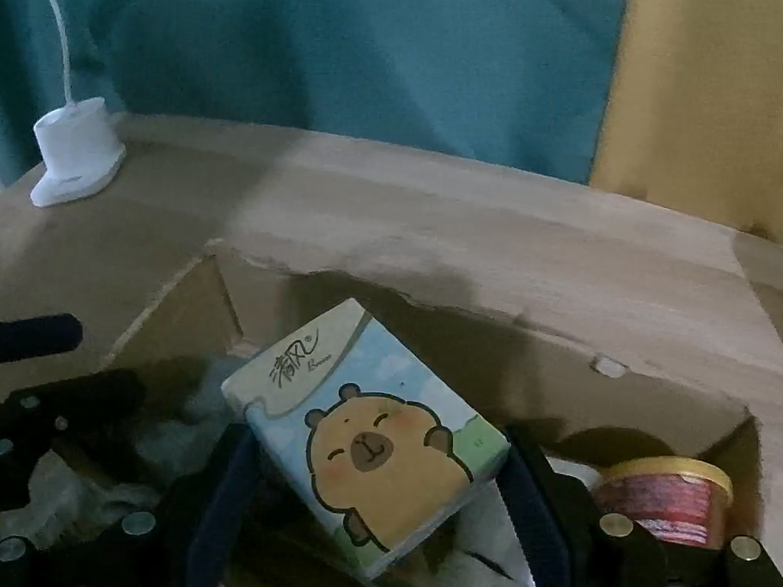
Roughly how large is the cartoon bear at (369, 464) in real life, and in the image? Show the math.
True size ≈ 3.4 cm
Edge pixels: (320, 504), (434, 413)
Apparent size = sqrt((434 - 320)^2 + (504 - 413)^2) = 146 px
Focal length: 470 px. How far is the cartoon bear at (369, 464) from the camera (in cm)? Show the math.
Depth = focal length * true size / apparent size = 470 * 3.4 / 146 = 10.9 cm
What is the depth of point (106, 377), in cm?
14.9
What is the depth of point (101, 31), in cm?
42.0
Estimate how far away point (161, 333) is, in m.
0.200
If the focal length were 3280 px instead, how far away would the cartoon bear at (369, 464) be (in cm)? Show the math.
Depth = focal length * true size / apparent size = 3280 * 3.4 / 146 = 76.4 cm
